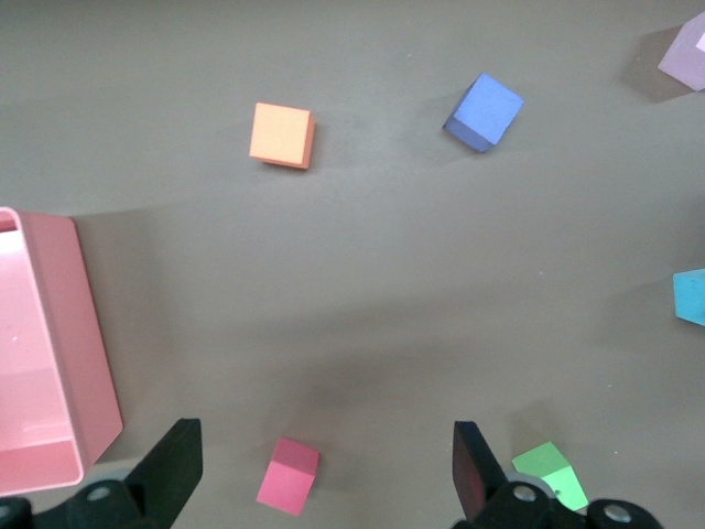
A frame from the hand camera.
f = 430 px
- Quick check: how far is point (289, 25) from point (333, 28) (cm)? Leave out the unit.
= 5.5
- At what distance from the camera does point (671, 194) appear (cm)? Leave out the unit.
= 54.4
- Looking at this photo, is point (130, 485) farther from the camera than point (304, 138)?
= no
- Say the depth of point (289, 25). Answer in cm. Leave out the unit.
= 52.4
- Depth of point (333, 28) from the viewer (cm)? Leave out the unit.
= 52.4
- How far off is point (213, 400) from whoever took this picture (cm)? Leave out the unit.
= 58.3
